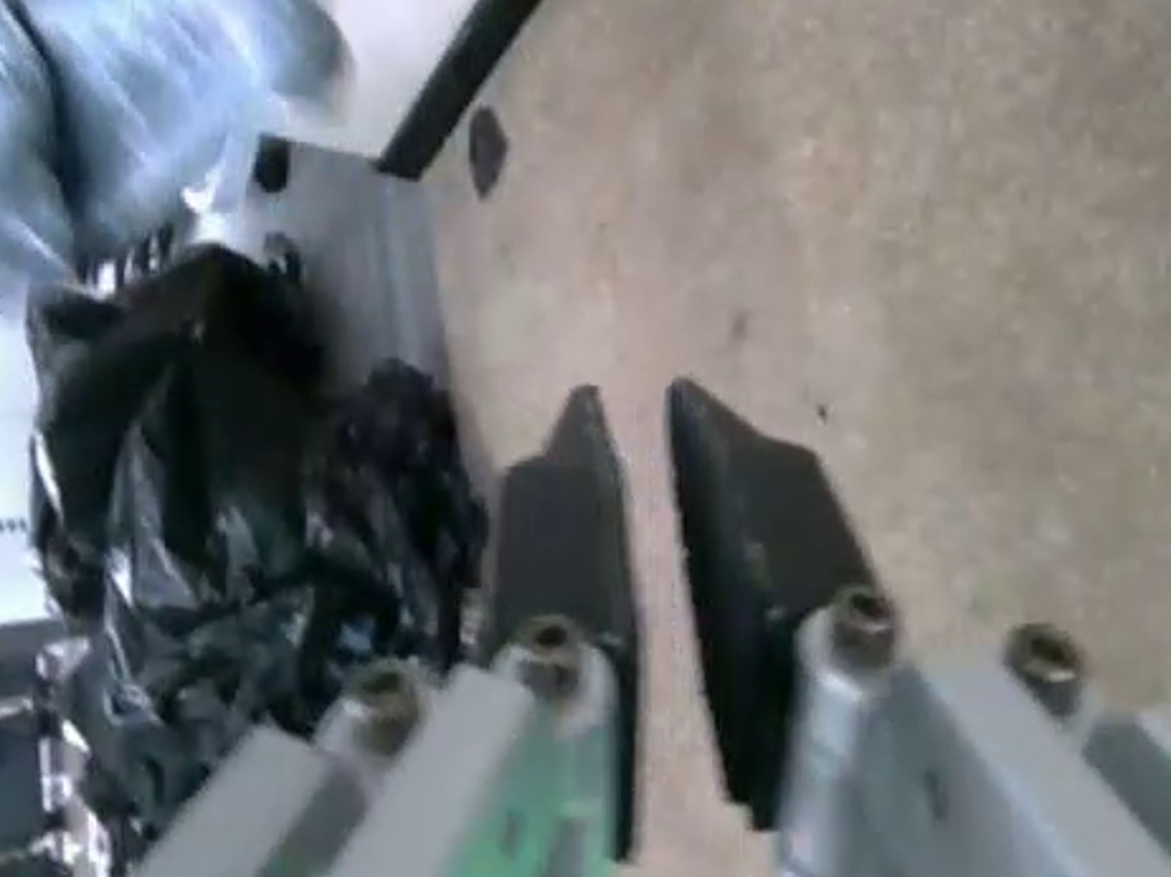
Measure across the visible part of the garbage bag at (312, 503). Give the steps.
Real span ~ 47.3 cm
Endpoints: (49, 583), (459, 459)
Span in the image = sqrt((459 - 49)**2 + (583 - 459)**2) = 428 px
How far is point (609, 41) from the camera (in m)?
0.697
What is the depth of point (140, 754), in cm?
89.7
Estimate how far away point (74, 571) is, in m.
0.899
